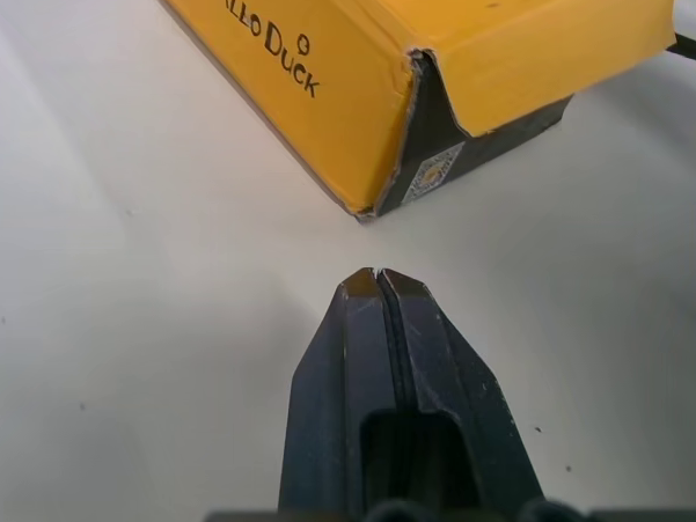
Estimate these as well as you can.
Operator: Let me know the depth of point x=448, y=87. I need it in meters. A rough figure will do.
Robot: Its depth is about 0.13 m.
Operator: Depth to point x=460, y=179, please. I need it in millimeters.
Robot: Close to 195 mm.
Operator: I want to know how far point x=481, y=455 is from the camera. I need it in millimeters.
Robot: It's roughly 57 mm from the lens.
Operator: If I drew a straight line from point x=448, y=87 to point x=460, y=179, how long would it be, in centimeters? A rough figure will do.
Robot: roughly 7 cm
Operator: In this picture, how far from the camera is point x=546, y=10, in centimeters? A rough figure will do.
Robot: 14 cm from the camera.
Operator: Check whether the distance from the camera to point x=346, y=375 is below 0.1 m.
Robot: Yes.
